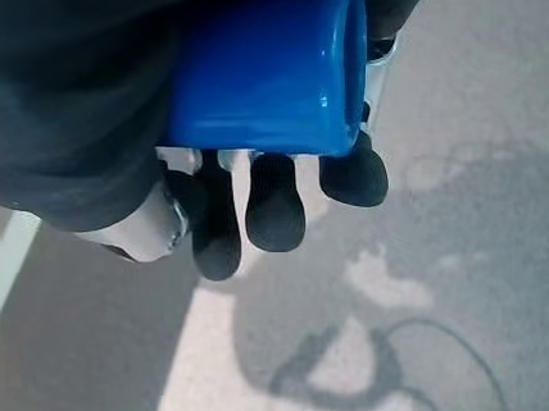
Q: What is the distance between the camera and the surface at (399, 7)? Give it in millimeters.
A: The depth is 92 mm.
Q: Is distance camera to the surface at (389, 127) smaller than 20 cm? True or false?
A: False
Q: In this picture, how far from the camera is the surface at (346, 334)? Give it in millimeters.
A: Looks like 416 mm.
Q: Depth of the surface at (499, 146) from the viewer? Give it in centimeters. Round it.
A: Approximately 45 cm.
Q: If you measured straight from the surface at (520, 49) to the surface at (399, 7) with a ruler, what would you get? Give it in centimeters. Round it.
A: Somewhere around 47 cm.
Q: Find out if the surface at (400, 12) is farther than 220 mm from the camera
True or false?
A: False
